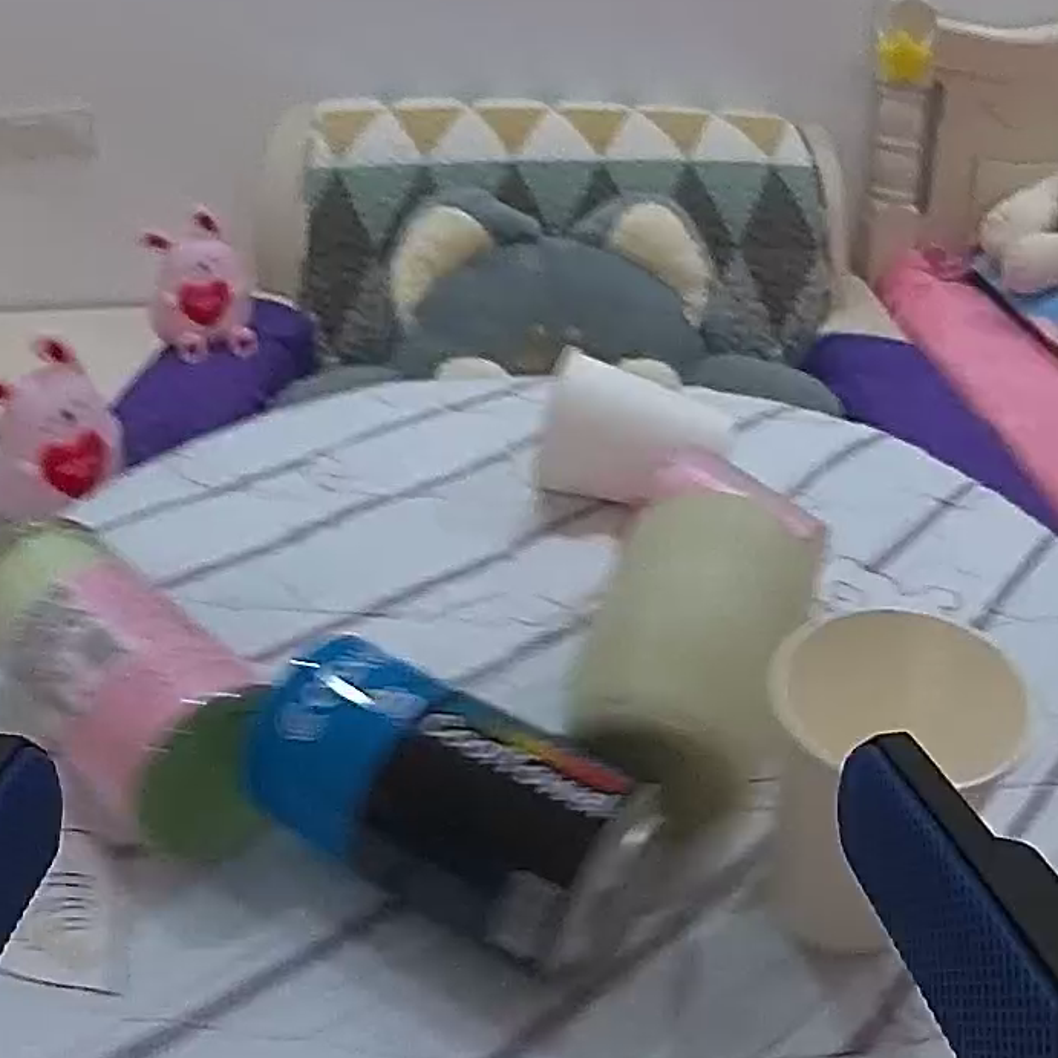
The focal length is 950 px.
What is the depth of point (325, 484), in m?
0.48
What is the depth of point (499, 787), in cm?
23.0
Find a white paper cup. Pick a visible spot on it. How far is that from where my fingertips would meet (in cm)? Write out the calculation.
Where the fingertips would meet: at (440, 715), depth ≈ 13.1 cm
White paper cup: at (613, 426), depth ≈ 42.0 cm
Forward = object depth - fingertip depth = 42.0 - 13.1 = 28.9 cm
Right of the fingertips ≈ 7.7 cm
Down from the fingertips ≈ -5.4 cm
Distance = sqrt(forward^2 + right^2 + down^2) = sqrt(28.9^2 + 7.7^2 + (-5.4)^2) = 30.4 cm
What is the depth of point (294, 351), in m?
1.05
